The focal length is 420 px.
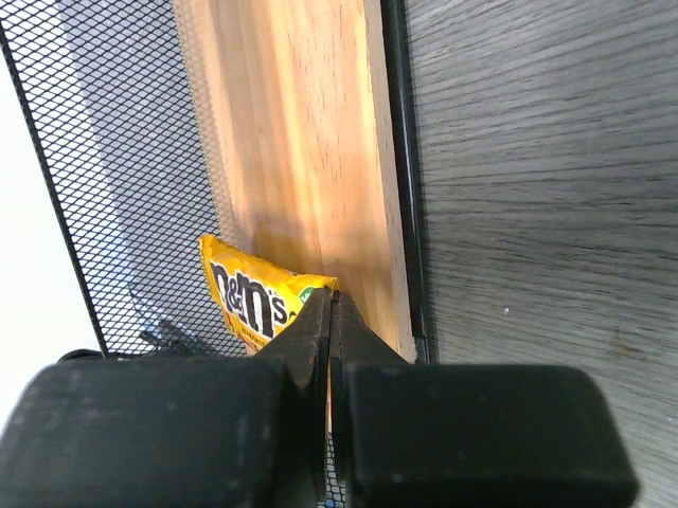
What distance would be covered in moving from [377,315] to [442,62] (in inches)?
3.49

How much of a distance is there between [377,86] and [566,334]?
92mm

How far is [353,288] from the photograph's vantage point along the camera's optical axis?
163 mm

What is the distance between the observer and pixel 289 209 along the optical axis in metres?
0.185

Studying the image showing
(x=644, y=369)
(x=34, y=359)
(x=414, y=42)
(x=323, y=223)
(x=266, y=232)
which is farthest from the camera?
(x=34, y=359)

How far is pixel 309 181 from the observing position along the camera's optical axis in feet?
0.545

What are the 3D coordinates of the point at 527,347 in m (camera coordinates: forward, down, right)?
(0.127, 0.029, 0.057)

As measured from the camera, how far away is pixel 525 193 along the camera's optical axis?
0.114 meters

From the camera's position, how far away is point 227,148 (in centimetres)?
21.9

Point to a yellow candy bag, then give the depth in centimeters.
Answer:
[254, 302], 18.5 centimeters

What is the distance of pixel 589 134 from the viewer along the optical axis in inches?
3.83

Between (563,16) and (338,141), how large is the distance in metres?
0.075

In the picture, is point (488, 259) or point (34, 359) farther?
point (34, 359)

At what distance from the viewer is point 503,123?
11.3cm

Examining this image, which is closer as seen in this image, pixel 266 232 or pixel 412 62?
pixel 412 62

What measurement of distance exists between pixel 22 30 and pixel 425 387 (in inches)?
30.42

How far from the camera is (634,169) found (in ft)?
0.302

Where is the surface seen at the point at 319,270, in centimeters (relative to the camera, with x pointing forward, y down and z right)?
(17.9, 0.7, -0.9)
